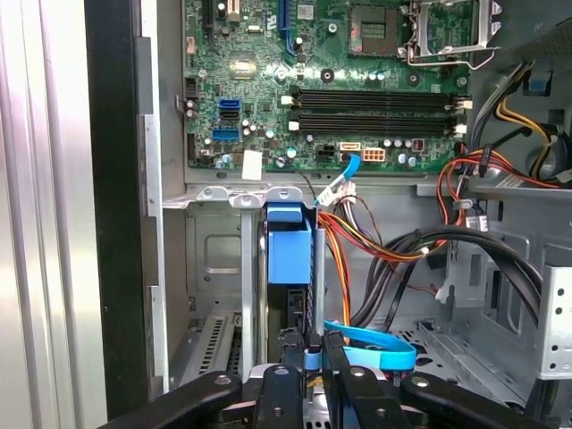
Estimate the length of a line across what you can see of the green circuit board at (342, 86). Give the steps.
Real span ≈ 24.3 cm
Edges: (186, 86), (466, 86)
Apparent span = 466 − 186 = 280 px
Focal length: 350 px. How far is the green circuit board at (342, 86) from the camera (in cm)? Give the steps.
Depth = focal length × real span / apparent span = 350 × 24.3 / 280 = 30.4 cm
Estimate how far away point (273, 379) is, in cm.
10.7
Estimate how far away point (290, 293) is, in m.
0.182
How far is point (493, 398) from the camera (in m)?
0.229
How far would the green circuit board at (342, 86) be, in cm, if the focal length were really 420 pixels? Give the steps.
Depth = focal length × real span / apparent span = 420 × 24.3 / 280 = 36.5 cm
